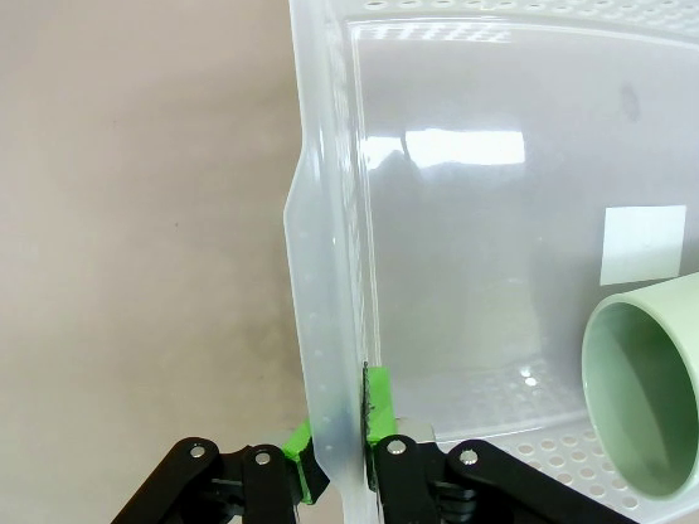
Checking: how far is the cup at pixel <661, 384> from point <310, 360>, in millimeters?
approx 168 mm
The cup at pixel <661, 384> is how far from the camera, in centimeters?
16.9 cm, roughly.
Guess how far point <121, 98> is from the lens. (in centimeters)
The depth is 16.6 cm.
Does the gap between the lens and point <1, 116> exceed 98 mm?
yes
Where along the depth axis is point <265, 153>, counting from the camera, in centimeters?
Roughly 17.3 cm from the viewpoint.
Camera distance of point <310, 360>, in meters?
Point <310, 360> sits about 0.105 m away.
